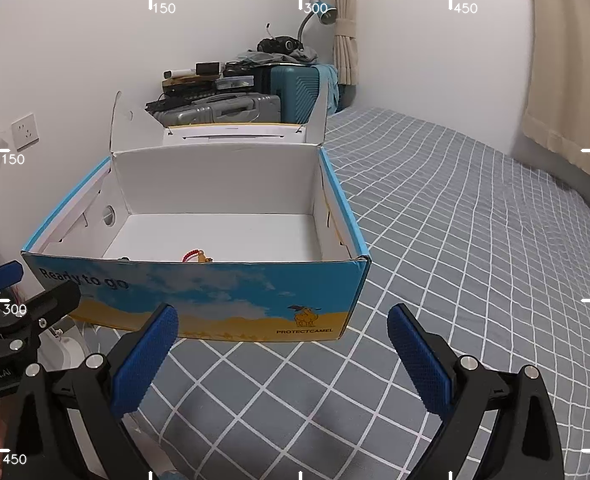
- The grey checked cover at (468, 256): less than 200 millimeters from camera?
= no
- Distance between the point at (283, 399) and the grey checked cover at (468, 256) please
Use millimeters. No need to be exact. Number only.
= 378
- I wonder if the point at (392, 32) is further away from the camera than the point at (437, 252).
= yes
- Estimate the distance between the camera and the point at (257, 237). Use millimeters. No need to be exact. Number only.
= 376
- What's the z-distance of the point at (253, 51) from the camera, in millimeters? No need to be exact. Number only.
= 897
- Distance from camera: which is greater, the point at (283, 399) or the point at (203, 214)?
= point at (203, 214)
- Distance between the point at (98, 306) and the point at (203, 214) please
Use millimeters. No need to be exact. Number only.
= 239
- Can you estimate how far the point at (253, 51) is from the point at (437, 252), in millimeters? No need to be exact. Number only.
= 1060
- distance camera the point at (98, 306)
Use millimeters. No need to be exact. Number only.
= 210
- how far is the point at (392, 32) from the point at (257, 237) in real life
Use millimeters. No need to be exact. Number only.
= 1218
